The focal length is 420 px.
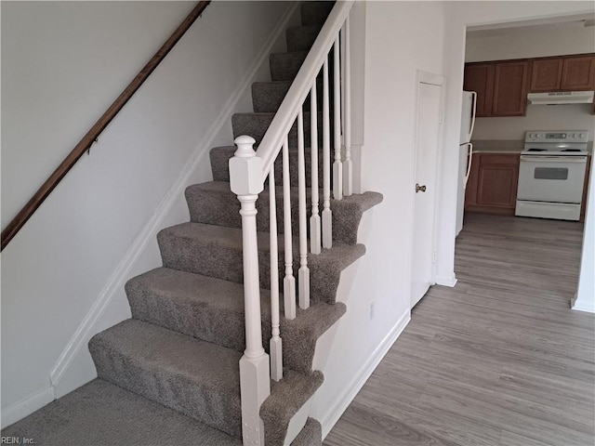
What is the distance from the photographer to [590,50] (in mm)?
5824

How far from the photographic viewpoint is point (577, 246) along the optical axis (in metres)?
4.84

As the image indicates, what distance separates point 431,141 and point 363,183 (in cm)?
145

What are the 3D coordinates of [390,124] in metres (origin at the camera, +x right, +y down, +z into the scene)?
(0.54, -0.58, 2.47)

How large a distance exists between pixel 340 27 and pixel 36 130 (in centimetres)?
144

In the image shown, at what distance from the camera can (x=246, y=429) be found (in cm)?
164

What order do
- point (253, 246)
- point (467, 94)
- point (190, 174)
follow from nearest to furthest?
1. point (253, 246)
2. point (190, 174)
3. point (467, 94)

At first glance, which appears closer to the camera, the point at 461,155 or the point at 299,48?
the point at 299,48

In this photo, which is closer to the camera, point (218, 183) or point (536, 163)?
point (218, 183)

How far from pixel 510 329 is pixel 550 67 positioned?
15.5 feet

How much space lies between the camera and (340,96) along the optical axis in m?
2.16

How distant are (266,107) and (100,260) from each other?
1549 mm

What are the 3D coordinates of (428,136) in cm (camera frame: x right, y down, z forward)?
(101, -68, 329)

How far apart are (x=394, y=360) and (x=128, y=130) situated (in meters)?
2.08

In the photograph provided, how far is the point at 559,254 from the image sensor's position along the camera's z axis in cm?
461

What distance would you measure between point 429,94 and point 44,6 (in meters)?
2.48

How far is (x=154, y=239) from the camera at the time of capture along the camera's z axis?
244 centimetres

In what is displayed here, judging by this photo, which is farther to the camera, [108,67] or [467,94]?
[467,94]

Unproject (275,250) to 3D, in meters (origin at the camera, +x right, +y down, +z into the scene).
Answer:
(-0.08, 0.10, 1.52)

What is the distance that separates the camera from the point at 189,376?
178cm

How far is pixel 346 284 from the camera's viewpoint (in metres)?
2.00

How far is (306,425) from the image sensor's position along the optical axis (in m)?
1.76

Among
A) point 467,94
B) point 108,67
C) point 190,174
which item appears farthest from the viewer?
point 467,94
